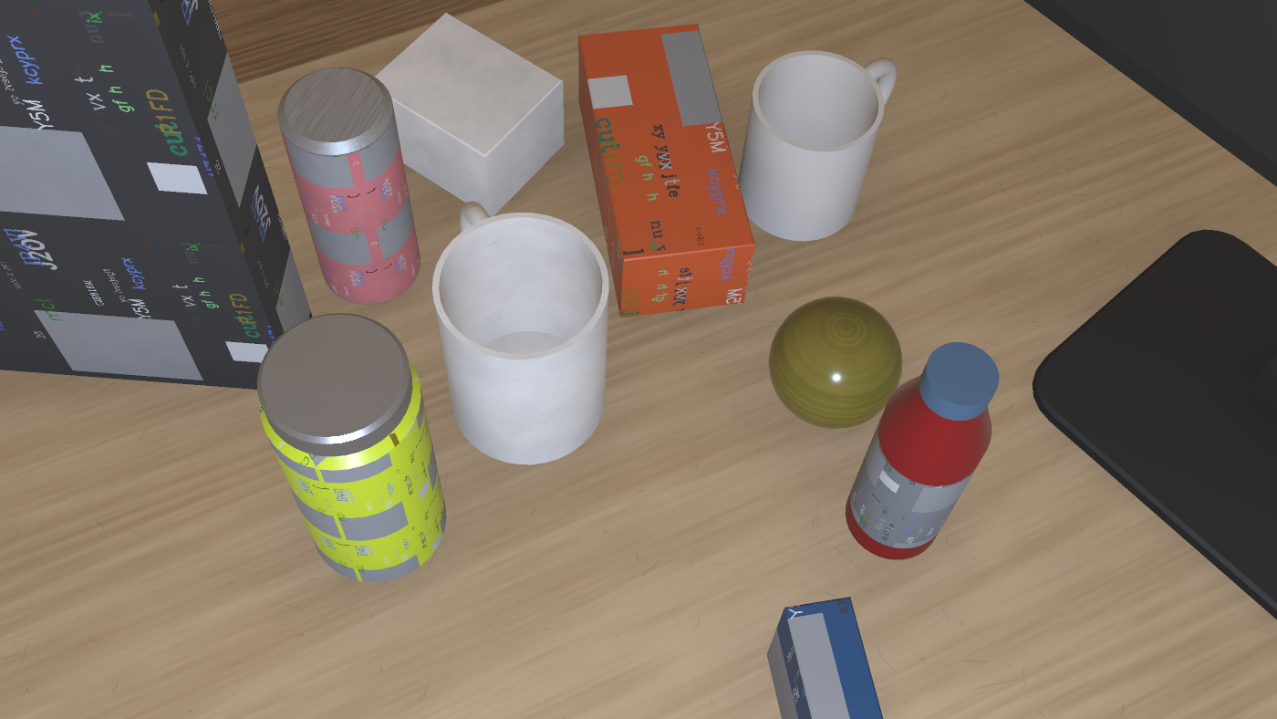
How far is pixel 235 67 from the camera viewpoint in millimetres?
1767

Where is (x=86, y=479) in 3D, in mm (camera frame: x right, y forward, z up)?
(-274, 669, -59)

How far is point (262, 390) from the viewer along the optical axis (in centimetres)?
52.9

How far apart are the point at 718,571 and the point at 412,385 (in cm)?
19.2

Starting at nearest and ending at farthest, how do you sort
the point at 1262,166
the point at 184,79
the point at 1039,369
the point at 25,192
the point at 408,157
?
the point at 184,79
the point at 25,192
the point at 1262,166
the point at 1039,369
the point at 408,157

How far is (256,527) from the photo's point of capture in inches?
25.95

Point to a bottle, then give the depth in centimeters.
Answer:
(923, 453), 57.3 centimeters

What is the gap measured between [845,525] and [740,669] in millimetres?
92

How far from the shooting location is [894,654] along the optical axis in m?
0.639

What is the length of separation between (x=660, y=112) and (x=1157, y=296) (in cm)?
28.9

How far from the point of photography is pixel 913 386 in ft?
1.883

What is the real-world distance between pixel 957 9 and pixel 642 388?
0.342 meters

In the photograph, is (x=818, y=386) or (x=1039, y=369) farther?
(x=1039, y=369)

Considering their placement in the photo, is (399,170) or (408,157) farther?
(408,157)

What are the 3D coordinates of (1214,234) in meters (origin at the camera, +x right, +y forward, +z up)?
(0.324, 0.759, 0.070)

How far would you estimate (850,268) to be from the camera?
75.0cm

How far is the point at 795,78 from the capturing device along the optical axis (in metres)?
0.739

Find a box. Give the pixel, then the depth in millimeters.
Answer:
(663,171), 709 millimeters

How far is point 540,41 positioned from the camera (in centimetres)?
82.7
